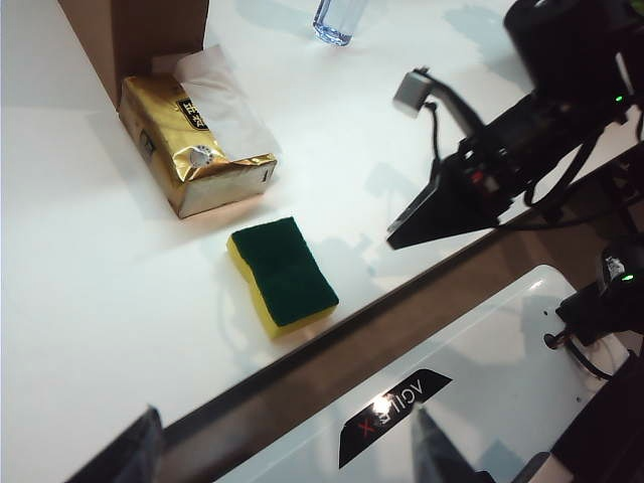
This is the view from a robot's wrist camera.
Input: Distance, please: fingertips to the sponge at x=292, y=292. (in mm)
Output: 326 mm
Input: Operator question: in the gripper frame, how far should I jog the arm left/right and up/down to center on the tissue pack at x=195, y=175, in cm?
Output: 11.6 cm left, 6.8 cm down
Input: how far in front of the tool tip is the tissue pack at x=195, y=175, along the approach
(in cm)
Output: 32.5 cm
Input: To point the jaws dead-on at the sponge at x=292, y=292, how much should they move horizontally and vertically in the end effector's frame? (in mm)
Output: 29 mm left, 164 mm down
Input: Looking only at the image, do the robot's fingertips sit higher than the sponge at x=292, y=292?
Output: no
